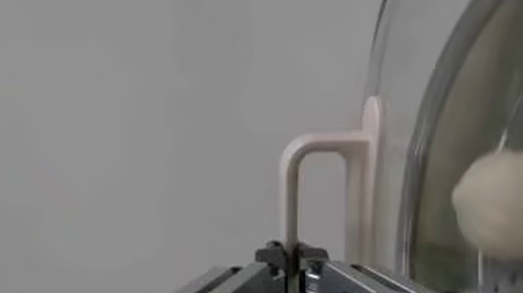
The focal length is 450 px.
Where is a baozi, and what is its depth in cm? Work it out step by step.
Location: (502, 196)
Endpoints: (501, 151), (501, 259)
Size in pixels = 259 - 151 = 108 px
Physical size ≈ 7.6 cm
Distance from the camera = focal length × physical size / size in pixels = 450 × 7.6 / 108 = 31.7 cm
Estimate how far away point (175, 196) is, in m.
0.569
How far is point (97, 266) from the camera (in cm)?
57.6
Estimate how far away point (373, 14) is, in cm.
54.4
